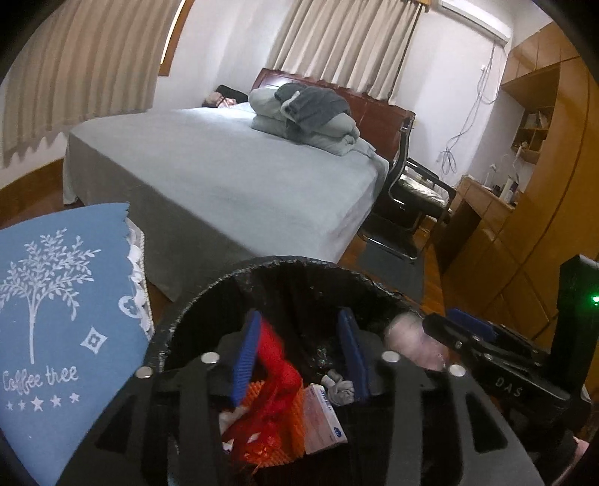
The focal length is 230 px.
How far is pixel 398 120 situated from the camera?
1.744 meters

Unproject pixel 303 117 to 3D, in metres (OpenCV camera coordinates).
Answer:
(0.022, -0.779, 1.136)

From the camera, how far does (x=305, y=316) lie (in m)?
0.336

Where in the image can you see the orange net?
[293,427]

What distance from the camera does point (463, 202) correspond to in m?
1.615

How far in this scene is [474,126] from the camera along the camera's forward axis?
148.3 centimetres

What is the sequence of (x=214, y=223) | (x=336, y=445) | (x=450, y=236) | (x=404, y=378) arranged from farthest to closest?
(x=450, y=236) → (x=214, y=223) → (x=336, y=445) → (x=404, y=378)

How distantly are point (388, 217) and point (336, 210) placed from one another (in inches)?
54.92

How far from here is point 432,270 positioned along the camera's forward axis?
1575 mm

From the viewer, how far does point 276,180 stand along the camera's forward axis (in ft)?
2.199

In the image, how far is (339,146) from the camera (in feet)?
4.273

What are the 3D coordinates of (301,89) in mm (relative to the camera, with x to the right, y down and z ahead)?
(13, -1022, 1149)

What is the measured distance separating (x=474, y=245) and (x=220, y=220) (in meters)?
1.529

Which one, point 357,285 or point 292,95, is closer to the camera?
point 357,285

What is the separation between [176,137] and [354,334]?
107.5 centimetres

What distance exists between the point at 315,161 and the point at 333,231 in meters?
0.560

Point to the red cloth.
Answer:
(277, 359)

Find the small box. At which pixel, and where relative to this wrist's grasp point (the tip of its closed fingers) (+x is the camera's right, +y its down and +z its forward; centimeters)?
(322,415), offset (3.2, 18.3, 12.3)

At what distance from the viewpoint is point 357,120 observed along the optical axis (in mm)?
1894

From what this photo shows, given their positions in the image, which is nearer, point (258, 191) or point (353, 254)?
point (258, 191)
